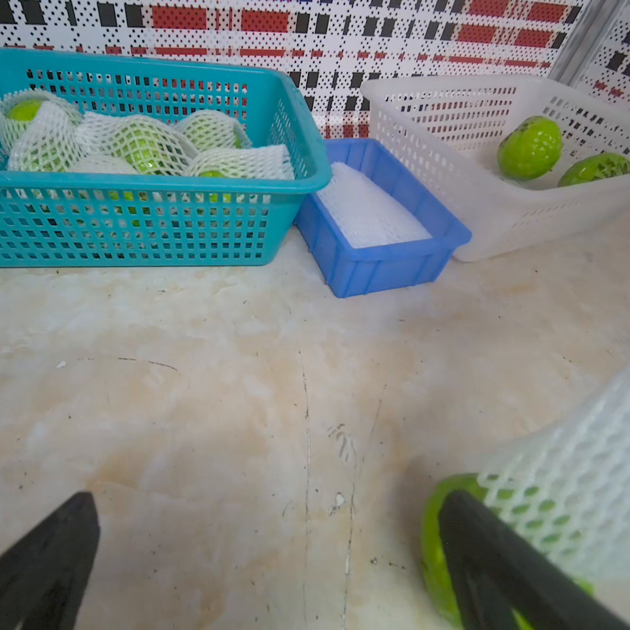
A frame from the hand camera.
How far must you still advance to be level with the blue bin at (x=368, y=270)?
240 mm
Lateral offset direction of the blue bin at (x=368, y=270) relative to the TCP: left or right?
right
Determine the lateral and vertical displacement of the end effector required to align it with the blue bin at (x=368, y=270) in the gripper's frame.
right: 92 mm, down: 26 mm
